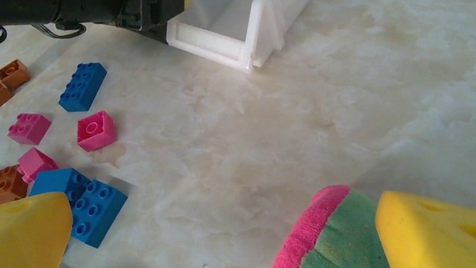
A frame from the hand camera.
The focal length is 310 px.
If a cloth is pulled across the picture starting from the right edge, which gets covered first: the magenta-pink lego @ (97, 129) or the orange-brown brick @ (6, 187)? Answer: the magenta-pink lego
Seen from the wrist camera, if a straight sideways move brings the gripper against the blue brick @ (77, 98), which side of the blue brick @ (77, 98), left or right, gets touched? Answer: right
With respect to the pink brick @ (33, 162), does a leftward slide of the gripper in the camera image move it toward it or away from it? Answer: toward it
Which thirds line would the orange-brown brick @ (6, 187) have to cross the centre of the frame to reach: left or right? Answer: right
